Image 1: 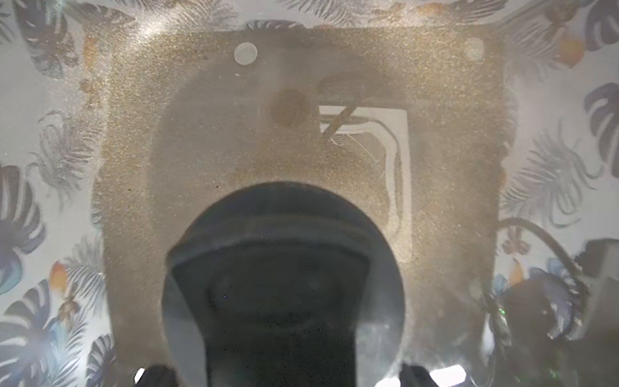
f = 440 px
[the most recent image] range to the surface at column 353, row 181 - 22 cm
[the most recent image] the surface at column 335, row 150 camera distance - 22 cm
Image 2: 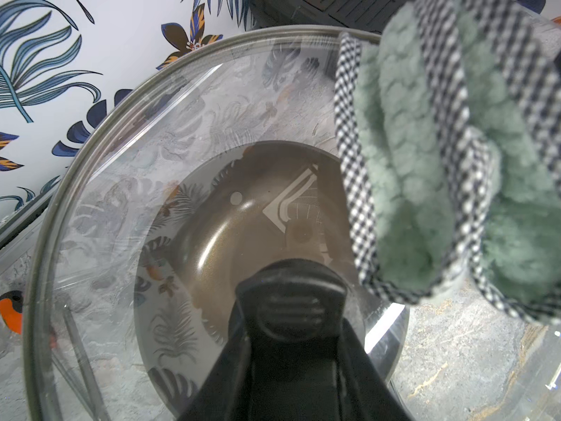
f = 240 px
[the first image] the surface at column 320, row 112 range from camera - 21 cm
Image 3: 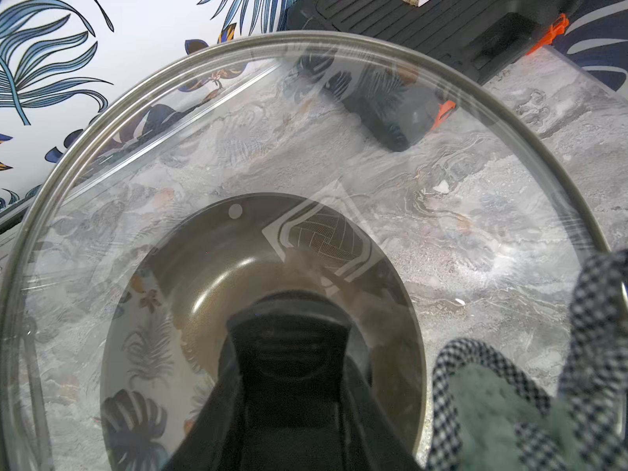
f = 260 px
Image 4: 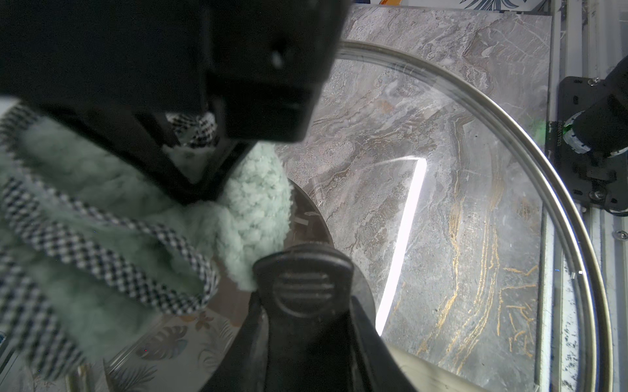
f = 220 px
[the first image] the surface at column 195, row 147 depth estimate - 21 cm
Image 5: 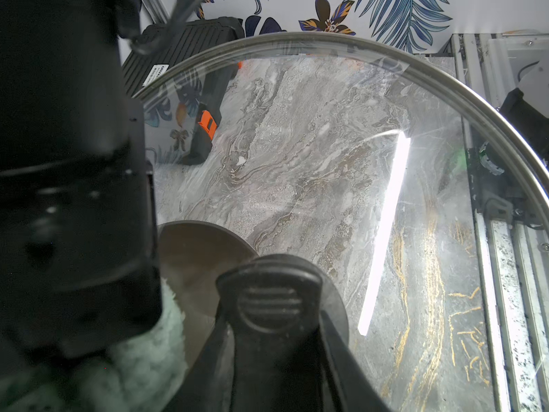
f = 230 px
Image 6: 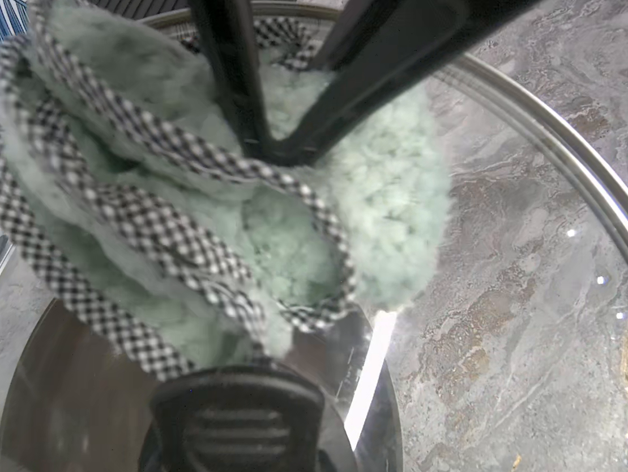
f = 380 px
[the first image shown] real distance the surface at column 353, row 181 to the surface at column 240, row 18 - 9 cm
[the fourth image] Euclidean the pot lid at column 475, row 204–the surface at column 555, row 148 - 14 cm
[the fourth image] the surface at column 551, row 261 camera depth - 28 cm
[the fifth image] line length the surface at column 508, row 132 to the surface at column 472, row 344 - 28 cm
